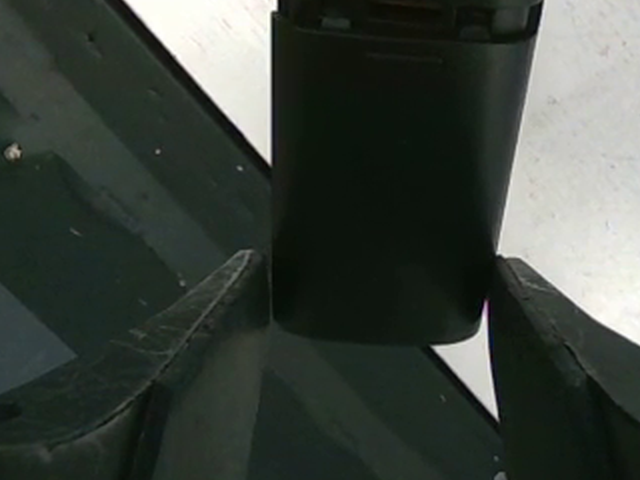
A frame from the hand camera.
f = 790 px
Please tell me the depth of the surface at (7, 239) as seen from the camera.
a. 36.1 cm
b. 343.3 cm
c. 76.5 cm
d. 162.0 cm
a
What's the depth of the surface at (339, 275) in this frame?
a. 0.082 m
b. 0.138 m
b
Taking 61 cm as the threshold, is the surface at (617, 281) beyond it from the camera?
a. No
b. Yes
a
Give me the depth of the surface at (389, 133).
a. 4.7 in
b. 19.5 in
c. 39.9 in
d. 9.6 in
a
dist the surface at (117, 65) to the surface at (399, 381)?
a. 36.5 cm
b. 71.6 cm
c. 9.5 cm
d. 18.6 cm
d
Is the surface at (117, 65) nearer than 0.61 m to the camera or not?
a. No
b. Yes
b
